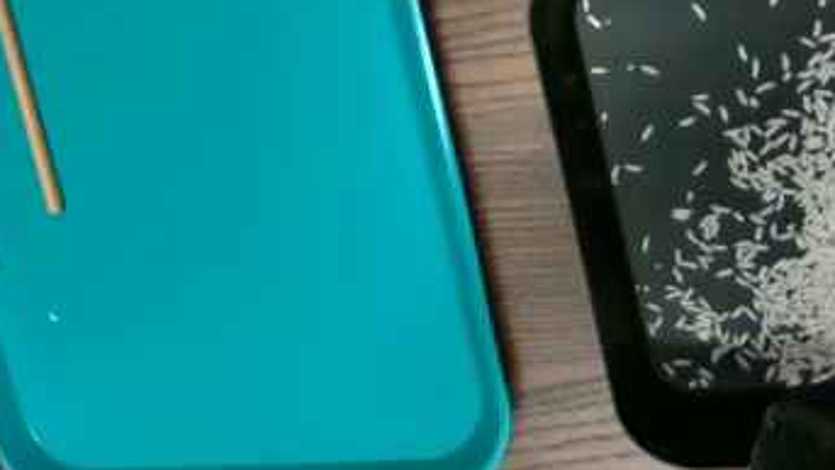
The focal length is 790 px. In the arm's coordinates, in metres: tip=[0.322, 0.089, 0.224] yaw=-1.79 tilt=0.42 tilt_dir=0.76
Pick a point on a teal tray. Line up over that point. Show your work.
Teal tray: pixel (222, 327)
Going straight down, the gripper lands at: (576, 137)
Gap right in the picture ≈ -0.161 m
Gap up in the picture ≈ -0.108 m
Picture right, in the arm's axes = (cos(yaw), sin(yaw)) = (cos(-1.79), sin(-1.79)) = (-0.217, -0.976)
Picture up, in the arm's axes = (-sin(yaw), cos(yaw)) = (0.976, -0.217)
Move = gap right × picture right + gap up × picture up = -0.161 × (-0.217, -0.976) + (-0.108) × (0.976, -0.217) = (-0.070, 0.181) m
New position = tip + move = (0.322, 0.089) + (-0.070, 0.181) = (0.252, 0.270) m
Length of the move = √((-0.070)² + 0.181²) = 0.194 m
Lined up before the move (within 0.02 m)? 0.194 ≥ 0.02, so no
